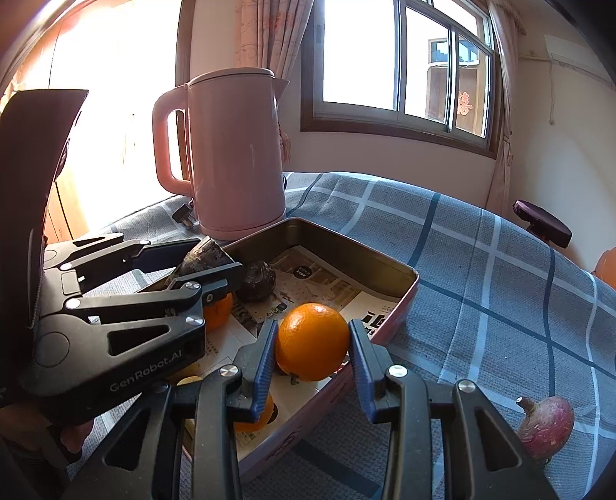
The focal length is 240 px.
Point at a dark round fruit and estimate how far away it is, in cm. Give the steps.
Position in the image: (256, 280)
Edge pixels: (250, 302), (266, 262)
Size in pixels = √((266 - 250)² + (302 - 262)²) = 43 px
Real size ≈ 3.9 cm
Depth = focal length · real size / size in pixels = 240 · 3.9 / 43 = 21.8 cm
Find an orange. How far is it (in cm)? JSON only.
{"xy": [312, 340], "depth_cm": 10.0}
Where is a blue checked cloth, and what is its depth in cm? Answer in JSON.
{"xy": [481, 269], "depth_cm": 25.1}
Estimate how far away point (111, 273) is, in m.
0.11
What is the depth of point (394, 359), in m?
0.17
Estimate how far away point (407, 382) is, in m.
0.07
